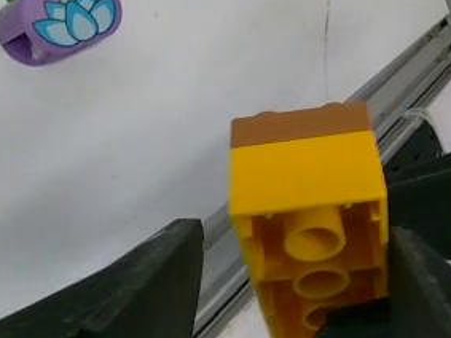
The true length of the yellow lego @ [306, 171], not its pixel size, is 4.9 cm.
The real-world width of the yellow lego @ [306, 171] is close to 3.1 cm.
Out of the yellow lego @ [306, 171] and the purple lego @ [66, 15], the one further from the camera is the purple lego.
